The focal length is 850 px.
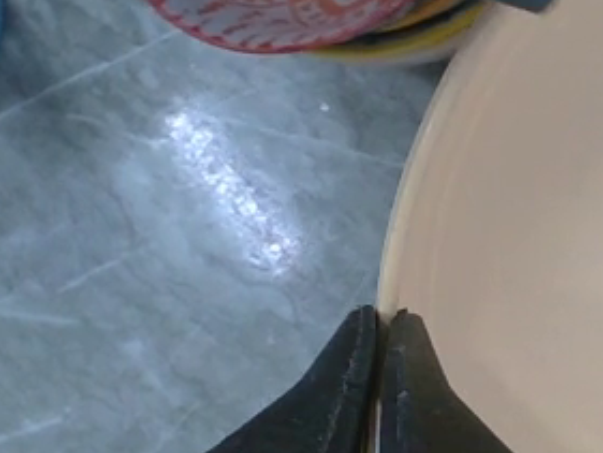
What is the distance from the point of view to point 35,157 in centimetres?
36.0

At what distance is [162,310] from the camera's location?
34.0cm

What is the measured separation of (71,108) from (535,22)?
24.8 centimetres

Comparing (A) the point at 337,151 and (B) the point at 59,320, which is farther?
(B) the point at 59,320

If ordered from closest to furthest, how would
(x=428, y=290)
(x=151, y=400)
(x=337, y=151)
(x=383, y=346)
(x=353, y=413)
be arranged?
(x=353, y=413) < (x=383, y=346) < (x=428, y=290) < (x=337, y=151) < (x=151, y=400)

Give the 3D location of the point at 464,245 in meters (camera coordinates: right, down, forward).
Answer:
(0.030, 0.004, 0.155)

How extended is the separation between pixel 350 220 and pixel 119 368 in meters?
0.112

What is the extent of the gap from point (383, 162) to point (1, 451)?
7.85 inches

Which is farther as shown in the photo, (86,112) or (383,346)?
(86,112)

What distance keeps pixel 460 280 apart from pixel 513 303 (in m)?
0.015

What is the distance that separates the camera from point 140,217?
0.343 meters

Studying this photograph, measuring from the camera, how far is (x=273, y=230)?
324 mm

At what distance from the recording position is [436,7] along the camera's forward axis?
21.4 centimetres

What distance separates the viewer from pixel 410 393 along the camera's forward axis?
0.333 ft

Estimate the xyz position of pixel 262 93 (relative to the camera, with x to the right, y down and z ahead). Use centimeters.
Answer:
(-1.4, -5.1, 32.6)

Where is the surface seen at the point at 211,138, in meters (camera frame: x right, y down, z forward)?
(-0.034, -0.034, 0.333)

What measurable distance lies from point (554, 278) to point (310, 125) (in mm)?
167

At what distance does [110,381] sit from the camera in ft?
1.139

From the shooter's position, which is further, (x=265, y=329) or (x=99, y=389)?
(x=99, y=389)

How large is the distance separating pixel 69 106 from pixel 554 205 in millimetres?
242

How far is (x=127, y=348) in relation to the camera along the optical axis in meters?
0.345

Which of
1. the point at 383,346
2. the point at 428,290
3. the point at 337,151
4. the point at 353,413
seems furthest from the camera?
the point at 337,151

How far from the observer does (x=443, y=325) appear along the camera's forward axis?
156mm
